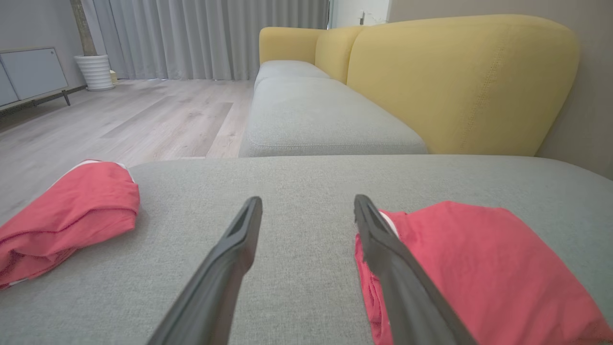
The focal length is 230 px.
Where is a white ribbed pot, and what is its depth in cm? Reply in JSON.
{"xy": [94, 66], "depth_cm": 251.6}
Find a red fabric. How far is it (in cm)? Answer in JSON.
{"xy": [520, 301], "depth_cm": 19.3}
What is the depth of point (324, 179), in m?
0.39
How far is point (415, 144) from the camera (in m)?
0.71
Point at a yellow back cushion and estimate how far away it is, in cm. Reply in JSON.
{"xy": [469, 75], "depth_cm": 60.9}
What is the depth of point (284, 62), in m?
2.40
